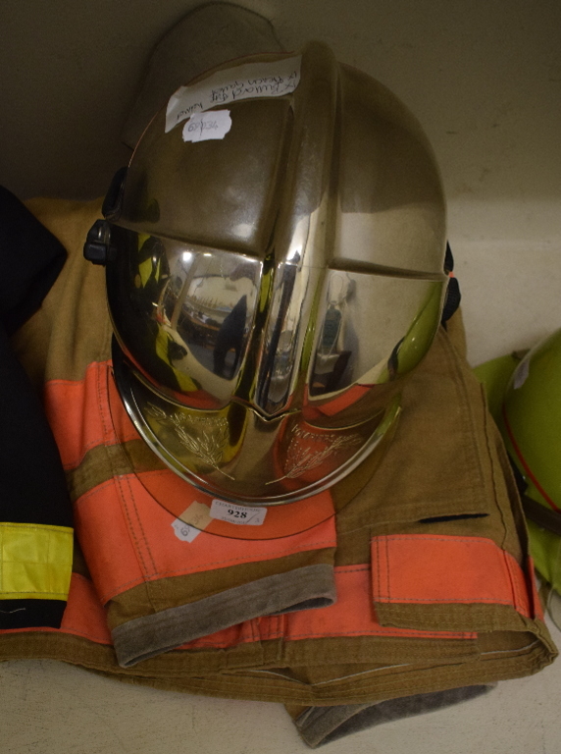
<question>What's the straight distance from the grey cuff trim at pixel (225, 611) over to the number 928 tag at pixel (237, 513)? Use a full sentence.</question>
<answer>Measured point to point, the grey cuff trim at pixel (225, 611) and the number 928 tag at pixel (237, 513) are 6.8 centimeters apart.</answer>
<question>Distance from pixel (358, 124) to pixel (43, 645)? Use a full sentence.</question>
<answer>A string stretched from pixel (43, 645) to pixel (358, 124) would measure 40.7 centimeters.</answer>
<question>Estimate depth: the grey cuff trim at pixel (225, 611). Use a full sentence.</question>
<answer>The depth of the grey cuff trim at pixel (225, 611) is 59.2 centimeters.</answer>
